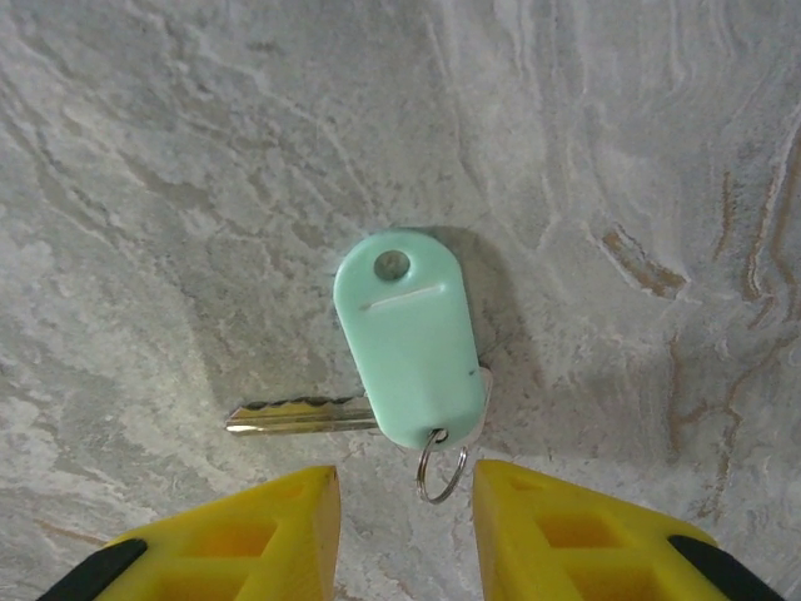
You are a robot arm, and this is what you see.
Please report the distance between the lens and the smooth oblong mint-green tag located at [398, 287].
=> 3.3 in.
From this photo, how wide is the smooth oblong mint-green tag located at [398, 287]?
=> 0.9 in.
